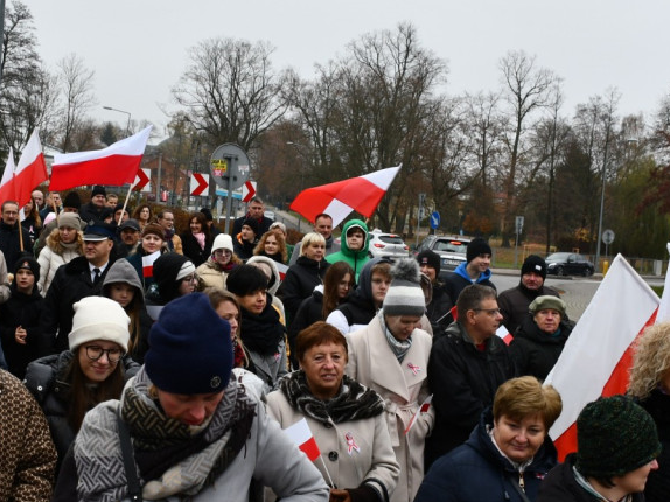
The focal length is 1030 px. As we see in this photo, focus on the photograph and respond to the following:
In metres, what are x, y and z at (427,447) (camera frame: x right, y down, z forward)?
(0.54, 1.15, 6.03)

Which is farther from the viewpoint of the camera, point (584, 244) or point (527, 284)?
point (584, 244)

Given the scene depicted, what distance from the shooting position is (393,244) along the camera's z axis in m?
41.5

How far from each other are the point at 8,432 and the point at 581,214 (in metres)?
68.6

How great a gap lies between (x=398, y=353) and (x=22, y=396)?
2.66 metres

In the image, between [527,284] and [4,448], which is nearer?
[4,448]

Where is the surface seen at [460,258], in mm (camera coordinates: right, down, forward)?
(4915, 309, 40845)

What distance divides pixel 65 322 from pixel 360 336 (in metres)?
2.56

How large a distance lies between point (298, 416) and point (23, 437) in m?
1.50

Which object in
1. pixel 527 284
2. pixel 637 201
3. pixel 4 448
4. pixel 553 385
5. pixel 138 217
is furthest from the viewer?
pixel 637 201

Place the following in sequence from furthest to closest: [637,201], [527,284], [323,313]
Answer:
[637,201] → [527,284] → [323,313]

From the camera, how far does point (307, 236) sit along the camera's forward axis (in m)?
9.52

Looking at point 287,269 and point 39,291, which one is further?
point 287,269

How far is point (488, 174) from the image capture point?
222 feet

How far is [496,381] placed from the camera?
5.93m

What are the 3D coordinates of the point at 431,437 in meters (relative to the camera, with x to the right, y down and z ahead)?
(0.55, 1.08, 5.95)

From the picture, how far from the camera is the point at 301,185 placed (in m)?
64.2

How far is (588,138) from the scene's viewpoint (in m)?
70.9

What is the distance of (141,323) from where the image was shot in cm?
607

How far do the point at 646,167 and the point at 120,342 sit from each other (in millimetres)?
69055

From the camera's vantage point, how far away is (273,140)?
222 ft

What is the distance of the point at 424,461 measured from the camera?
6042 mm

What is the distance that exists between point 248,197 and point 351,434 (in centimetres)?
1733
